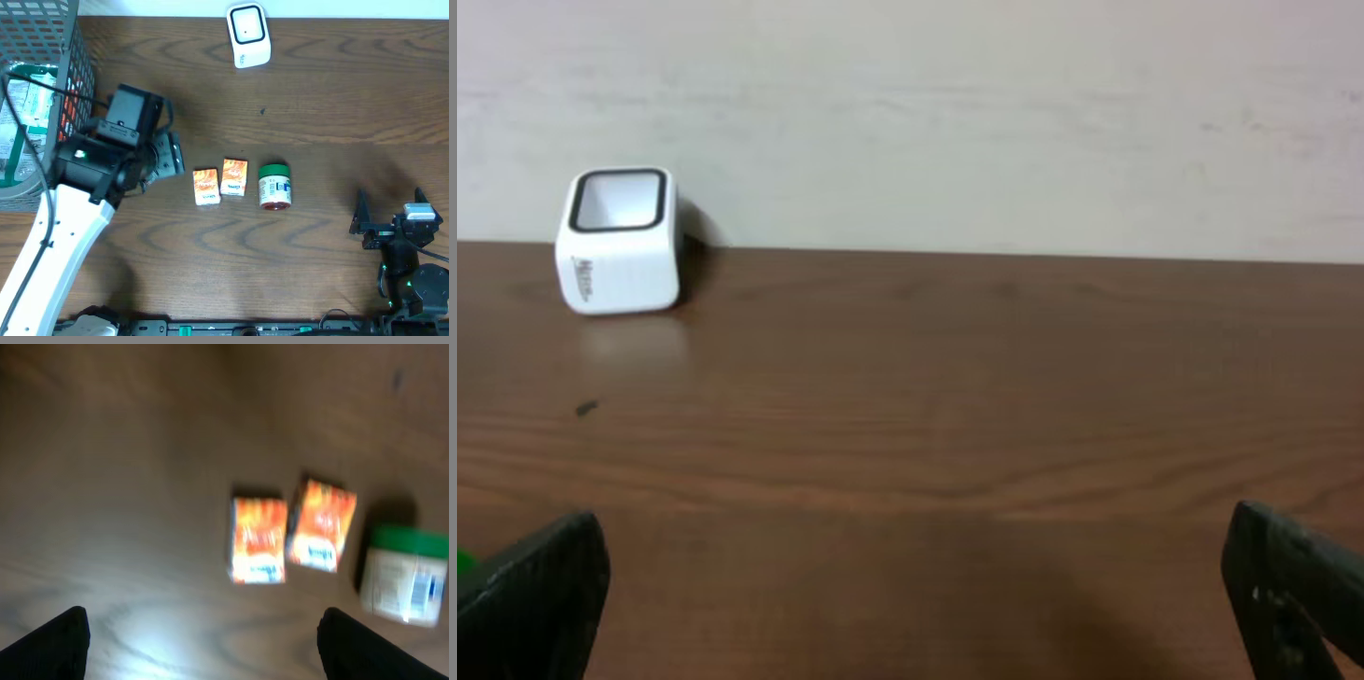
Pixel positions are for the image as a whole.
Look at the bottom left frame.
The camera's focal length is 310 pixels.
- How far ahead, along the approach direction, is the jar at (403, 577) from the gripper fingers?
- 15.2 cm
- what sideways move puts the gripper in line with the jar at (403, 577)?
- Right: 18.2 cm
